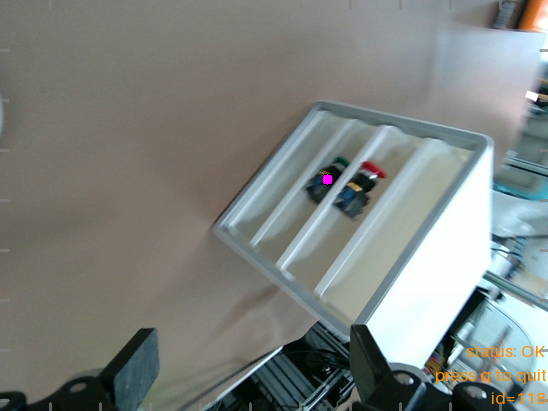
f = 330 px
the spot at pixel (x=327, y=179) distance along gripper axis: 337 mm
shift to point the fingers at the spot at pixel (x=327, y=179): Right: 85 mm, then up: 77 mm
